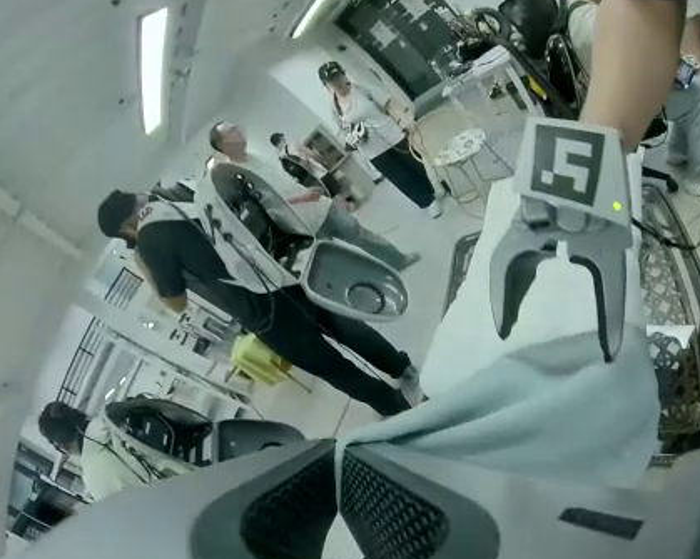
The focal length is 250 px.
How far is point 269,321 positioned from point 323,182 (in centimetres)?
333.5

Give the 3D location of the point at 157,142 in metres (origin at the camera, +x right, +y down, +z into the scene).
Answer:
(-2.484, -1.904, 2.682)

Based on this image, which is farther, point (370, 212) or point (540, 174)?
point (370, 212)

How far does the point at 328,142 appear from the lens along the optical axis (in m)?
3.70

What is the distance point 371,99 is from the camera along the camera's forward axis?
1.77 m

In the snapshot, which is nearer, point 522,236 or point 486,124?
point 522,236

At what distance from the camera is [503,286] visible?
0.23 metres

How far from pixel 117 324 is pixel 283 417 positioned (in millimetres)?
2418

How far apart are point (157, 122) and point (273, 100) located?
6.931 feet

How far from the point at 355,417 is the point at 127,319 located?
9.950 ft

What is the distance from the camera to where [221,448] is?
0.82 meters

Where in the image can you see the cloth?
(528,406)

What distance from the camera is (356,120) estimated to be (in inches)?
72.04

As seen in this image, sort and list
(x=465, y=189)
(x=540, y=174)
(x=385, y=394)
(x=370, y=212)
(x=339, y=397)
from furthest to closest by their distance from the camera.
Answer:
(x=370, y=212) > (x=465, y=189) > (x=339, y=397) > (x=385, y=394) > (x=540, y=174)

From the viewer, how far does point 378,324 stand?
1.98 meters

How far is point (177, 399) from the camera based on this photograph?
2464 millimetres

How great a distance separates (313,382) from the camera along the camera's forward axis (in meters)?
2.12

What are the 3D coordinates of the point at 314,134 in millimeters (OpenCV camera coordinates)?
(-516, -2249, 3659)
